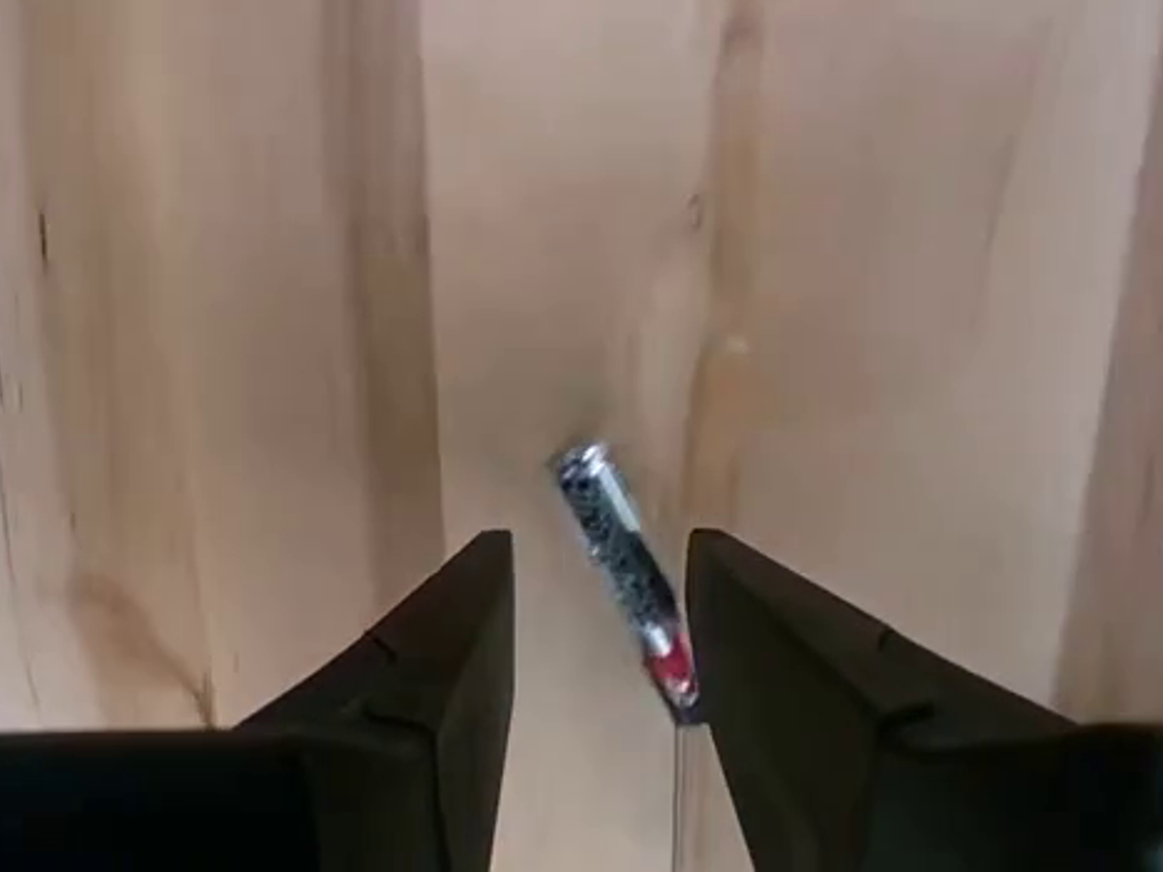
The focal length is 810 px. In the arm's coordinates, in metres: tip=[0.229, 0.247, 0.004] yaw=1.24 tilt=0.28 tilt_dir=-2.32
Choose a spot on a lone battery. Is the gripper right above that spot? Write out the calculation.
Lone battery: pixel (621, 574)
Spot straight below the gripper: (623, 544)
Error right in the picture ≈ 0.000 m
Error up in the picture ≈ -0.005 m
Picture right, in the arm's axes = (cos(yaw), sin(yaw)) = (cos(1.24), sin(1.24)) = (0.325, 0.946)
Picture up, in the arm's axes = (-sin(yaw), cos(yaw)) = (-0.946, 0.325)
Move = error right × picture right + error up × picture up = 0.000 × (0.325, 0.946) + (-0.005) × (-0.946, 0.325) = (0.005, -0.002) m
New position = tip + move = (0.229, 0.247) + (0.005, -0.002) = (0.234, 0.245) m
Distance to move = √(0.005² + (-0.002)²) = 0.005 m
Lined up (within 0.02 m)? 0.005 < 0.02, so yes
